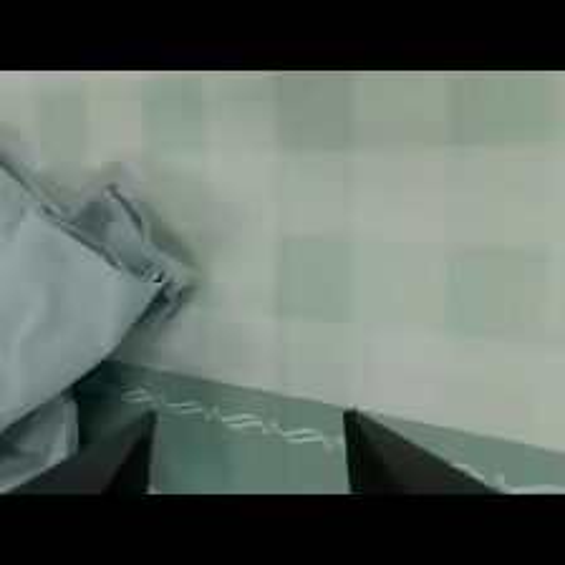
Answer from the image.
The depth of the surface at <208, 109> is 0.285 m.
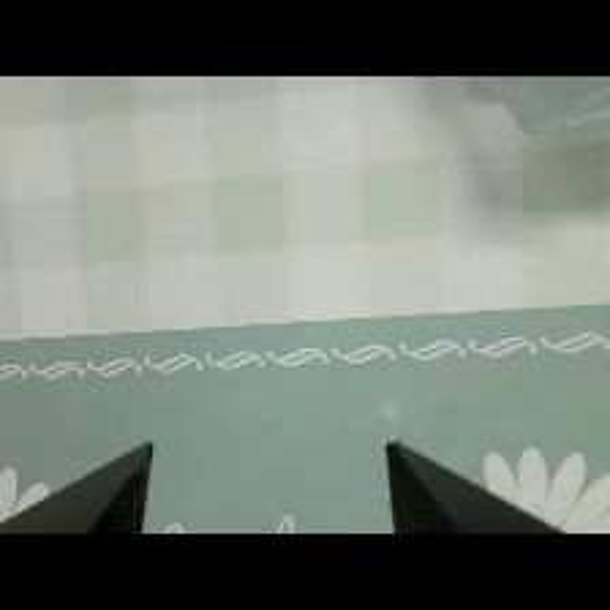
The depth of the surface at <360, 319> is 0.331 m.
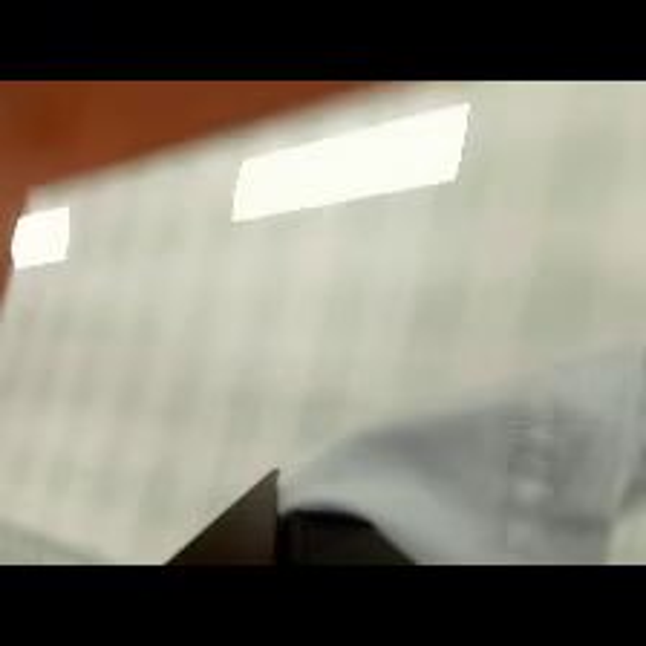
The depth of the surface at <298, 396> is 0.470 m.
